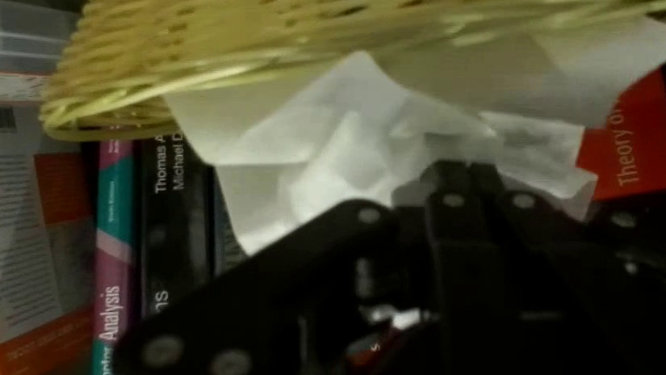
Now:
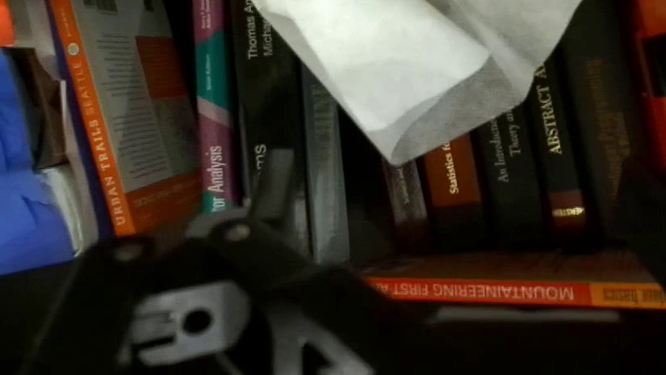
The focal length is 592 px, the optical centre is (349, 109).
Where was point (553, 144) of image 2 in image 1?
hidden
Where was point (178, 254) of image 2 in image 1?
on the gripper
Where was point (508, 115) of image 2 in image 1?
hidden
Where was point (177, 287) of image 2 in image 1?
on the gripper
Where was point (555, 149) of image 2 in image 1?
hidden
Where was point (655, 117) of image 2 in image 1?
hidden
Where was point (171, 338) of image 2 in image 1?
on the gripper
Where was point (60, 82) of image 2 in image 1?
out of view
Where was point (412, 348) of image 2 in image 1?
on the gripper
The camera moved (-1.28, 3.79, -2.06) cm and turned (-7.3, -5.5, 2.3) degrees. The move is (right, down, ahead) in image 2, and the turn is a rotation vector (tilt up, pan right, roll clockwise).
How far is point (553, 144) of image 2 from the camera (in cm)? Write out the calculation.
In image 1: hidden, so can't triangulate
Estimated depth ≈ 32.4 cm
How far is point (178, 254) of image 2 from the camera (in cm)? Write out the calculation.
In image 1: it moves with the camera, so can't triangulate
Estimated depth ≈ 11.3 cm
